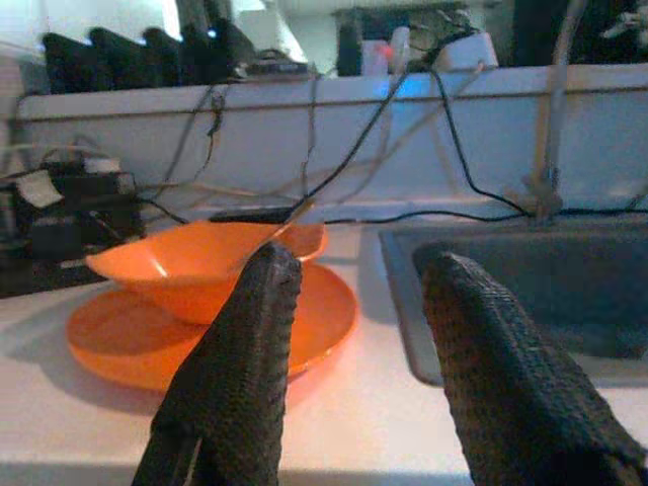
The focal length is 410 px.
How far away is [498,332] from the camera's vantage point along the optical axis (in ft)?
0.22

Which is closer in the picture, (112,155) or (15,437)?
(15,437)

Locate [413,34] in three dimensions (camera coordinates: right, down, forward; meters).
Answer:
(0.143, -0.343, 0.659)

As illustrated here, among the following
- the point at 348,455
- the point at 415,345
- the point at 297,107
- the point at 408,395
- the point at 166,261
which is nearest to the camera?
the point at 348,455

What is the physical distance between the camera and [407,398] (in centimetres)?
25.4

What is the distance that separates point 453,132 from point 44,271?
1.865ft

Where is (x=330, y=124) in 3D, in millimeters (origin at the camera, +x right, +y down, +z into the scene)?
(8, -195, 655)

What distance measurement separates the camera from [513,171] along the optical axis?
66.8 centimetres

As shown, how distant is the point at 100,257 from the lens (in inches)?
12.89

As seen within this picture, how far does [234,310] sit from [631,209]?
79.6 cm

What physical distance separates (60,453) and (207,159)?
534 mm

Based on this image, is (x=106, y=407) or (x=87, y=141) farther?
(x=87, y=141)

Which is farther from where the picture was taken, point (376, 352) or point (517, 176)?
point (517, 176)

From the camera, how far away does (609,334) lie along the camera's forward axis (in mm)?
610

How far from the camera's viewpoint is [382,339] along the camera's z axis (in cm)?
32.4

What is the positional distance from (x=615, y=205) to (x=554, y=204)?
0.16m

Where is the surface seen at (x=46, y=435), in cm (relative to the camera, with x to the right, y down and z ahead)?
(-16.5, 11.3, 24.0)

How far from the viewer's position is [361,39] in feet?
2.25

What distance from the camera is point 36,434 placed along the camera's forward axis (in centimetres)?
24.1

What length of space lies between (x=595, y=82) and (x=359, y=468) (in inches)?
25.98

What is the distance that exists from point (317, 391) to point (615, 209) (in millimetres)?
657

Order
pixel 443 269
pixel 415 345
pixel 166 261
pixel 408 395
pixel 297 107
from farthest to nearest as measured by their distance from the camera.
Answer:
pixel 297 107 → pixel 166 261 → pixel 415 345 → pixel 408 395 → pixel 443 269

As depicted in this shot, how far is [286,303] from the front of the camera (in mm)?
84
